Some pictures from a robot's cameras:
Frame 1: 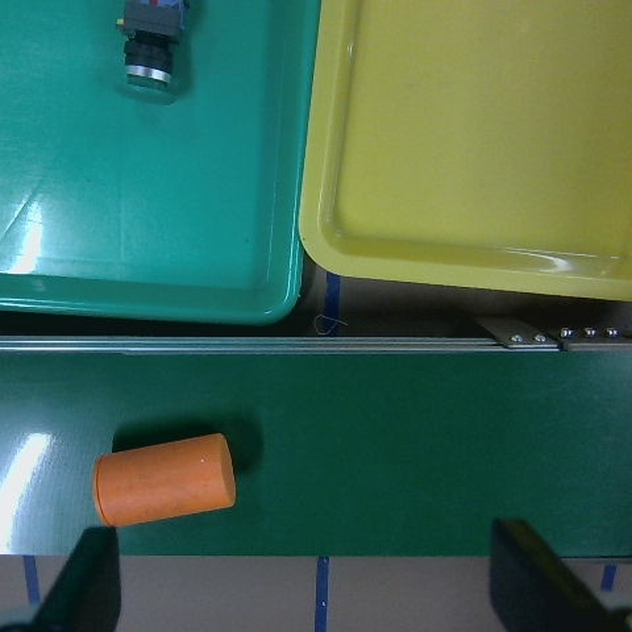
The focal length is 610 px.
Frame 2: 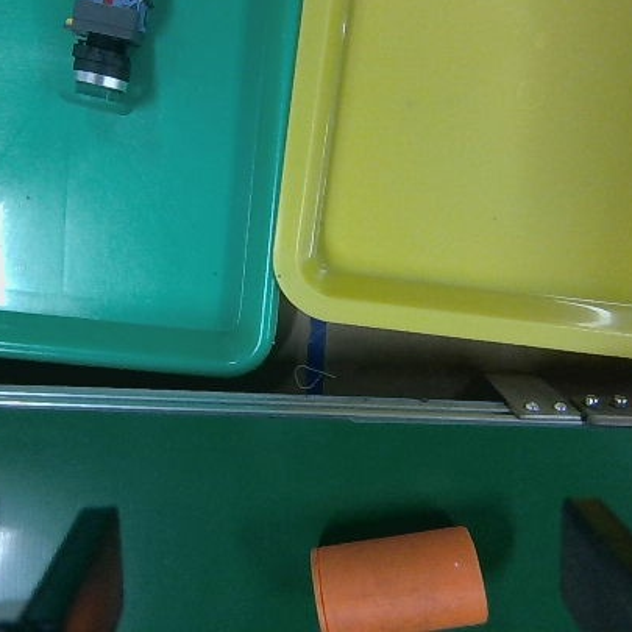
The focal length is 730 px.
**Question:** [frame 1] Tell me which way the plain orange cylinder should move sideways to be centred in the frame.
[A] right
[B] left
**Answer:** [A]

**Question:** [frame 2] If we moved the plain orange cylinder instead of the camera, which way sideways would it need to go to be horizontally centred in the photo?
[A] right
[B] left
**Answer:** [B]

